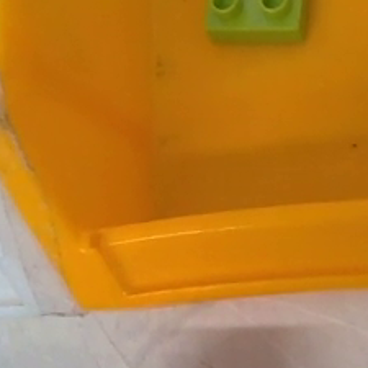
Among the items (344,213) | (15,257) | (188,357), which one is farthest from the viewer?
(188,357)

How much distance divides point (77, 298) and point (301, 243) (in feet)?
0.213

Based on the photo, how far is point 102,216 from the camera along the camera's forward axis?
18.5 centimetres

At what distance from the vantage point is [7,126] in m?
0.155

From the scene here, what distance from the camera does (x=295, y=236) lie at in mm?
160

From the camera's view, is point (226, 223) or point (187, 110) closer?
point (226, 223)

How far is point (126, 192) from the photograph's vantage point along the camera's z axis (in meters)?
0.201

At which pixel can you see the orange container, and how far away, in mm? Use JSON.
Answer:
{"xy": [272, 241], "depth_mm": 163}

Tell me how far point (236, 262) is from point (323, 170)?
4.9 cm

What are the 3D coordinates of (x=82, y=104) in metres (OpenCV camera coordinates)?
(-0.027, -0.021, 0.185)

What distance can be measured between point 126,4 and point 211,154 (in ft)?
0.178

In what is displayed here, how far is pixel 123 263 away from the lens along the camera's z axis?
17.6 centimetres

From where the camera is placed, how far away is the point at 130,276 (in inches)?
7.00

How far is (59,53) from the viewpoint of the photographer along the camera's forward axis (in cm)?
17.8

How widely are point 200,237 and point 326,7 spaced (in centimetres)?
9.3

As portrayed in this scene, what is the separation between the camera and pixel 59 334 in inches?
8.87

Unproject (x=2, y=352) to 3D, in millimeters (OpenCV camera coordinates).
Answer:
(-63, 59, 232)

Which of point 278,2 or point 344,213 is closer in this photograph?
point 344,213
